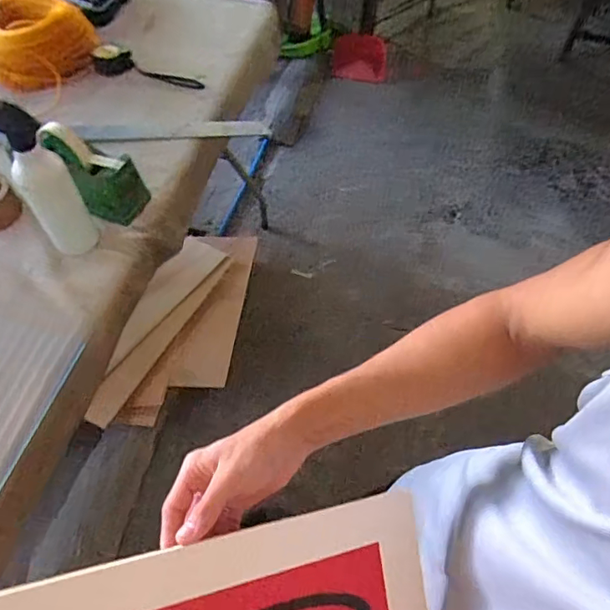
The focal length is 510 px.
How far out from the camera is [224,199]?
1.919 meters

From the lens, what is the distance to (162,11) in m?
1.205

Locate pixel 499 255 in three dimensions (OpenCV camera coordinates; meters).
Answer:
(0.738, -0.181, 1.948)

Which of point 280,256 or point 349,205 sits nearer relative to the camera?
point 280,256

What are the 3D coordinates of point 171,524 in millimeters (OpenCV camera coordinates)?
(-100, 166, 370)

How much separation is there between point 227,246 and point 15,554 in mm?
1113

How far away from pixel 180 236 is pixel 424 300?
123.7 centimetres

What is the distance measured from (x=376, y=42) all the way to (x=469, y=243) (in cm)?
115.3

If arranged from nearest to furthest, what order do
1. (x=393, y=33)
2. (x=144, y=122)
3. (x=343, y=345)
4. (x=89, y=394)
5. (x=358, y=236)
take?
(x=144, y=122) → (x=89, y=394) → (x=343, y=345) → (x=358, y=236) → (x=393, y=33)

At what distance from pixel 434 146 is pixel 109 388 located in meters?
1.446

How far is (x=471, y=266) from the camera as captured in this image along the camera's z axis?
1.966 metres

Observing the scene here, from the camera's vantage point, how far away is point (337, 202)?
2.060 metres

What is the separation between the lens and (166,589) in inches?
13.73

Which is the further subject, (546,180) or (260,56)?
(546,180)

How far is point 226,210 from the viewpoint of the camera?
6.255ft

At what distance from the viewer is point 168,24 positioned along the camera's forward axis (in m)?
1.190

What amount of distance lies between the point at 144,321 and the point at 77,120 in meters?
0.632

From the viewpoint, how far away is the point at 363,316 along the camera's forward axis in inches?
73.20

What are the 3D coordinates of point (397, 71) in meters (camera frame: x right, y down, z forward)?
(0.451, -1.111, 2.595)

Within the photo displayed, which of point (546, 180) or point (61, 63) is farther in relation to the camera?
point (546, 180)

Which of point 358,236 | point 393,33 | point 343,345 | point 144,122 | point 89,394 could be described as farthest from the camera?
point 393,33

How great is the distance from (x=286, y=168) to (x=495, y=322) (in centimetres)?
185.6

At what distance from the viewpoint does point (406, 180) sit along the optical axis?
6.716ft
